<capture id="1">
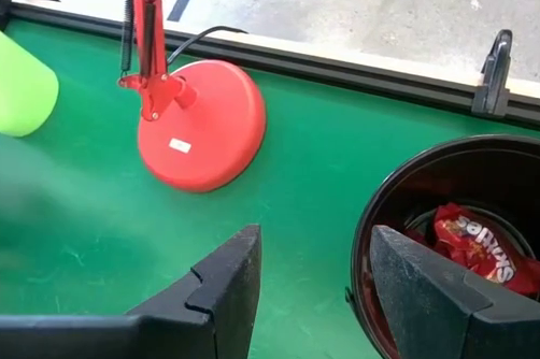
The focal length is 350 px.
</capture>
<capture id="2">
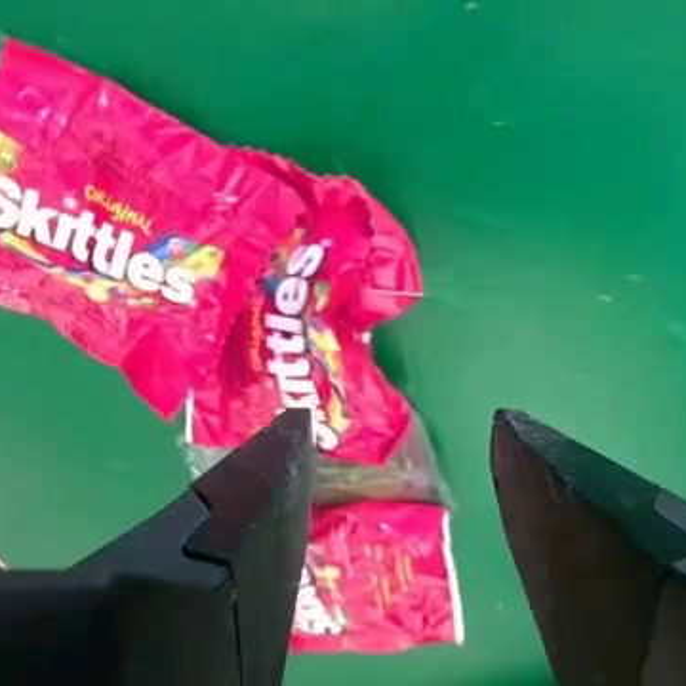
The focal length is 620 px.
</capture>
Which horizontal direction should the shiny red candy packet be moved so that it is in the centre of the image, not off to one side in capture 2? right
